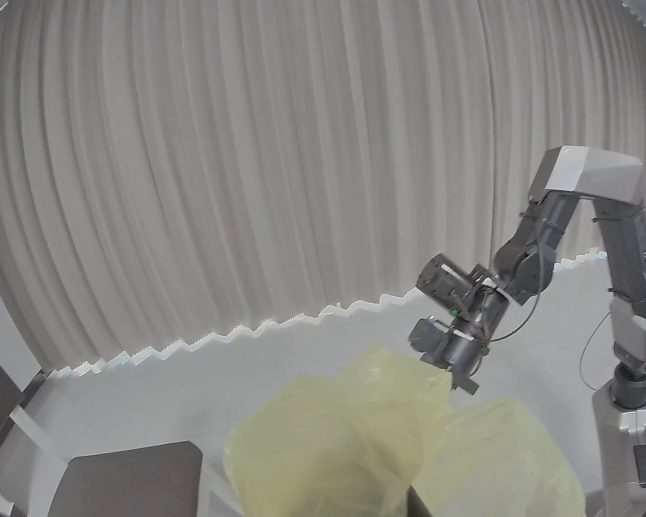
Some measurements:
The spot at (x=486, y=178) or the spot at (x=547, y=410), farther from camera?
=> the spot at (x=486, y=178)
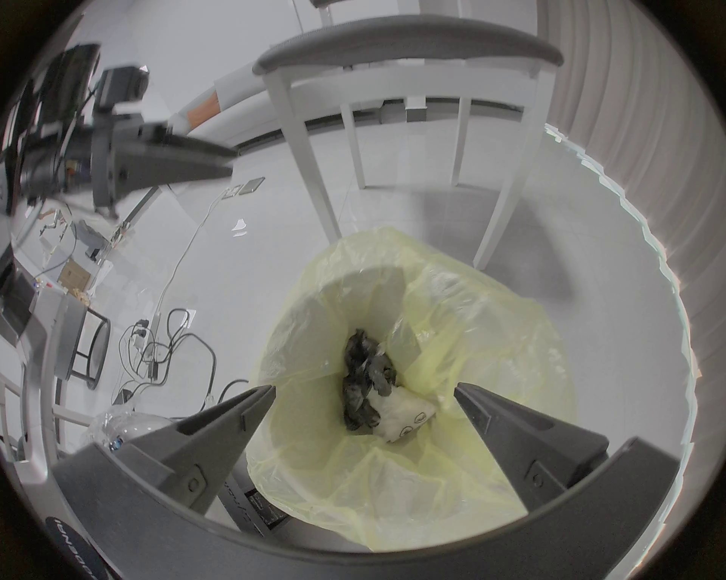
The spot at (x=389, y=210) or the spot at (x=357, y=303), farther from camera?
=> the spot at (x=389, y=210)
